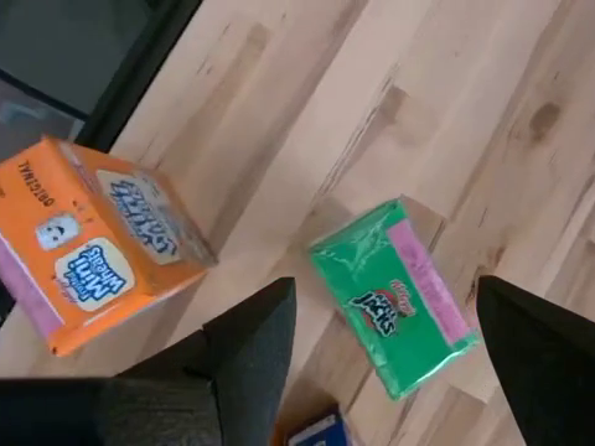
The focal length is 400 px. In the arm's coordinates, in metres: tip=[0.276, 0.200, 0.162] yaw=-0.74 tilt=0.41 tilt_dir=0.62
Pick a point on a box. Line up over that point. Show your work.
Box: at (74, 217)
Going straight down, the gripper lands at: (369, 275)
Error right in the image ≈ -0.109 m
Error up in the image ≈ 0.023 m
Image right, in the arm's axes = (cos(yaw), sin(yaw)) = (cos(-0.74), sin(-0.74)) = (0.738, -0.674)
Image up, in the arm's axes = (-sin(yaw), cos(yaw)) = (0.674, 0.738)
Move = error right × image right + error up × image up = -0.109 × (0.738, -0.674) + 0.023 × (0.674, 0.738) = (-0.065, 0.090) m
New position = tip + move = (0.276, 0.200) + (-0.065, 0.090) = (0.211, 0.290) m
Length of the move = √((-0.065)² + 0.090²) = 0.111 m
Lined up already (within 0.02 m)? 0.111 ≥ 0.02, so no
